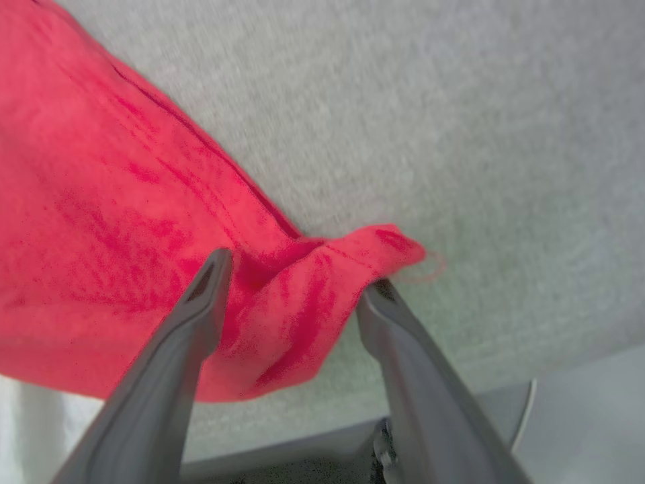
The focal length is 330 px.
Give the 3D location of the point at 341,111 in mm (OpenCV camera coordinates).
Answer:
(6, -42, 106)

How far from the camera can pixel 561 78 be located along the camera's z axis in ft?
0.312

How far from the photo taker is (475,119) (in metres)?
0.099

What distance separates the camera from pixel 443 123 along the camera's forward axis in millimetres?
101

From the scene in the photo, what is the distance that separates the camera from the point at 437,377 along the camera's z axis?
0.226 ft

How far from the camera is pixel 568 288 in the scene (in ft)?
0.323

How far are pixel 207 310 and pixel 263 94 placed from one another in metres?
0.075

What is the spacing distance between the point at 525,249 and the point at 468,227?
0.017 m

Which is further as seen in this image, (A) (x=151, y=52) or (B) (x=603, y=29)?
(A) (x=151, y=52)

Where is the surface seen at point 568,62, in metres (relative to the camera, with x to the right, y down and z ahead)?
(0.068, -0.050, 0.095)

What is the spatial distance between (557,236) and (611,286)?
1.9 cm

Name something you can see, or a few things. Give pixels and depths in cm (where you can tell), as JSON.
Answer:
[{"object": "counter", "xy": [496, 134], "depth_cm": 9.9}, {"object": "garment", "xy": [25, 202]}]

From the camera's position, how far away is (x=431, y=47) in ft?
0.332

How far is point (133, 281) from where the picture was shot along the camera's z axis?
108 millimetres

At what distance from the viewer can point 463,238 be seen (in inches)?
4.00

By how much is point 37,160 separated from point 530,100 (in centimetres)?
16.8
